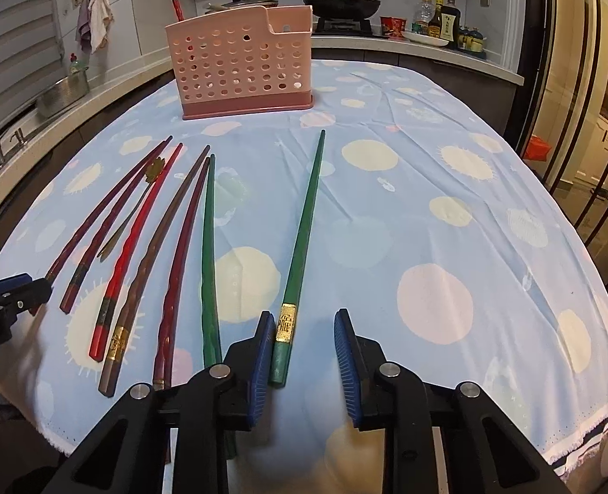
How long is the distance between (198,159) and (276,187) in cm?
9.7

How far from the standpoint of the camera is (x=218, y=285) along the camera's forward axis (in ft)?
0.462

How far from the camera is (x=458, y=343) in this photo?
0.367 ft

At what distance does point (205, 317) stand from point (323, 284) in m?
0.063

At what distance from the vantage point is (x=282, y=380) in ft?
0.345

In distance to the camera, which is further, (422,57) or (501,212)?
(422,57)

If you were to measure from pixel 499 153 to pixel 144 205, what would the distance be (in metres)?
0.383

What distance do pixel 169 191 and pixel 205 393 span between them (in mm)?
187

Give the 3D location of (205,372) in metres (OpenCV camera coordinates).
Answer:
(-0.031, 0.038, 0.072)

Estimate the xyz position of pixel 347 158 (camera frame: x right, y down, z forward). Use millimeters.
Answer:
(38, -78, 224)

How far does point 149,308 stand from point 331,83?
0.434 meters

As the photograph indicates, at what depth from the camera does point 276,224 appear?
170mm

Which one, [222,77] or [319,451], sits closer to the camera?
[319,451]

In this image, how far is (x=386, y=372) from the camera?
7.3cm

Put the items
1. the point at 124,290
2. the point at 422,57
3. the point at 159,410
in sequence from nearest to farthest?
the point at 159,410 < the point at 124,290 < the point at 422,57

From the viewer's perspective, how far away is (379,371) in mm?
74

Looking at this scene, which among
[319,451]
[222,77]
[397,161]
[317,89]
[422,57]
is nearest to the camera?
[319,451]

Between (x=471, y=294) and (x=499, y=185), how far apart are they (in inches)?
5.71

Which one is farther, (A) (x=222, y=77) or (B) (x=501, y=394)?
(A) (x=222, y=77)

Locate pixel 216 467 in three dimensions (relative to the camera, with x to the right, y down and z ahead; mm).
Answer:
(-19, 47, 41)

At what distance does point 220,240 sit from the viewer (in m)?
0.163

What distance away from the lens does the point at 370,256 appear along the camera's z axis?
5.93 inches

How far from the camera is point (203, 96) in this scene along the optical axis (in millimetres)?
299
